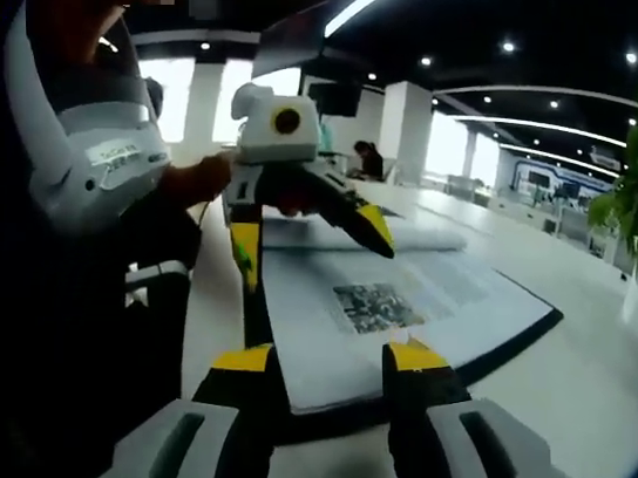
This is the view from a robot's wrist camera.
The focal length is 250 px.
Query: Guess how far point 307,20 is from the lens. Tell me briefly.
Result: Looks like 854 millimetres.
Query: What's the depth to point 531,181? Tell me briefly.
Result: 4010 millimetres or so.
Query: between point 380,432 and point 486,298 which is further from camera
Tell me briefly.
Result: Point 486,298 is further.
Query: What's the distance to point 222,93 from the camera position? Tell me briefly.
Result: That's 3842 millimetres.
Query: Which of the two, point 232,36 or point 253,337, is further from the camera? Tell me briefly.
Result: Point 232,36, by depth.
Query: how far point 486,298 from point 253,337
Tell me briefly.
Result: 225 millimetres
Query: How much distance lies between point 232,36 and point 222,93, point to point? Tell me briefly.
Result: Just about 1164 millimetres.
